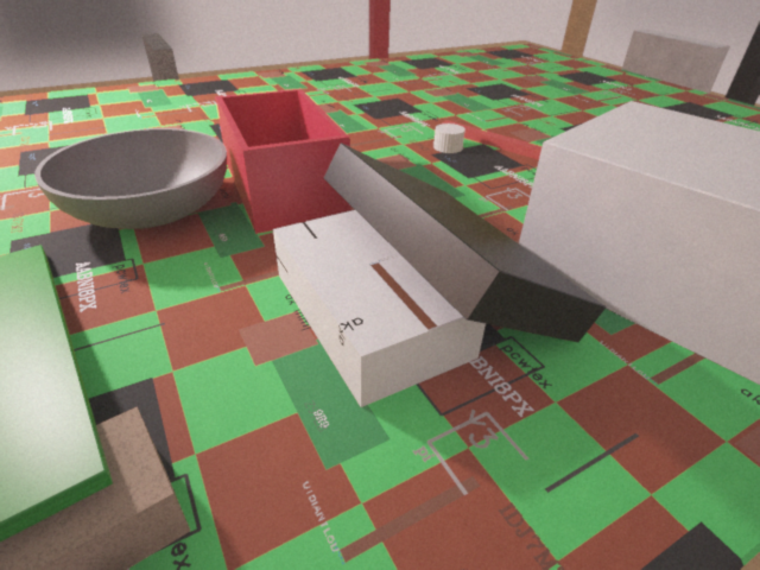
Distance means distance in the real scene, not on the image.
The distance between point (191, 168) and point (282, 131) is 8.5 centimeters.
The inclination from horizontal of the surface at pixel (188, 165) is 45 degrees.
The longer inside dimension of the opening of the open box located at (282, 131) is 11.3 centimeters.
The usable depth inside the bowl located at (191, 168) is 3.8 centimeters.
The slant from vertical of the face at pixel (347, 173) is 31 degrees.
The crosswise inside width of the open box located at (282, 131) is 6.3 centimeters.
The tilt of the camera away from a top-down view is 52 degrees.
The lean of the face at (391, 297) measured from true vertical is 90 degrees.
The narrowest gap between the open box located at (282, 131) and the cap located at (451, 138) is 12.4 centimeters.
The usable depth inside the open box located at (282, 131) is 5.7 centimeters.
